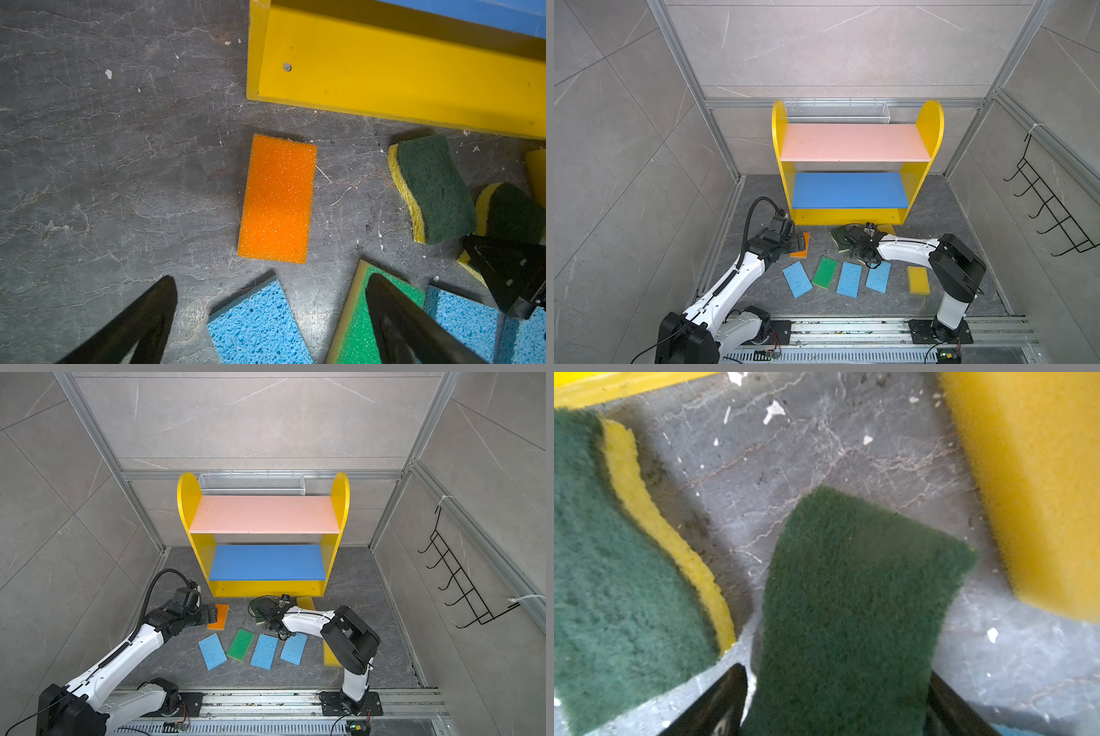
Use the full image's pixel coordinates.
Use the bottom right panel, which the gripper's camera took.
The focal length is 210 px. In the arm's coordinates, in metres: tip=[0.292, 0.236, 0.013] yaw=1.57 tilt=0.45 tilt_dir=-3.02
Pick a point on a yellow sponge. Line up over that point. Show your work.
Yellow sponge: at (1060, 492)
Going straight down, the gripper lands at: (835, 668)
Error right in the image ≈ 0.076 m
Error up in the image ≈ 0.072 m
Image right, in the arm's axes = (cos(yaw), sin(yaw)) = (cos(1.57), sin(1.57)) = (0.001, 1.000)
Image up, in the arm's axes = (-sin(yaw), cos(yaw)) = (-1.000, 0.001)
Move = error right × image right + error up × image up = 0.076 × (0.001, 1.000) + 0.072 × (-1.000, 0.001) = (-0.072, 0.076) m
Target = tip + move = (0.292, 0.236) + (-0.072, 0.076) = (0.220, 0.312) m
Distance to move = √((-0.072)² + 0.076²) = 0.105 m
Lined up to begin with (within 0.02 m)? 0.105 ≥ 0.02, so no
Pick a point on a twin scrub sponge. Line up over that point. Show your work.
Twin scrub sponge: at (615, 563)
Going straight down, the gripper lands at: (835, 668)
Error right in the image ≈ -0.083 m
Error up in the image ≈ 0.048 m
Image right, in the arm's axes = (cos(yaw), sin(yaw)) = (cos(1.57), sin(1.57)) = (0.001, 1.000)
Image up, in the arm's axes = (-sin(yaw), cos(yaw)) = (-1.000, 0.001)
Move = error right × image right + error up × image up = -0.083 × (0.001, 1.000) + 0.048 × (-1.000, 0.001) = (-0.048, -0.083) m
Target = tip + move = (0.292, 0.236) + (-0.048, -0.083) = (0.244, 0.153) m
Distance to move = √((-0.048)² + (-0.083)²) = 0.096 m
Lined up to begin with (within 0.02 m)? 0.096 ≥ 0.02, so no
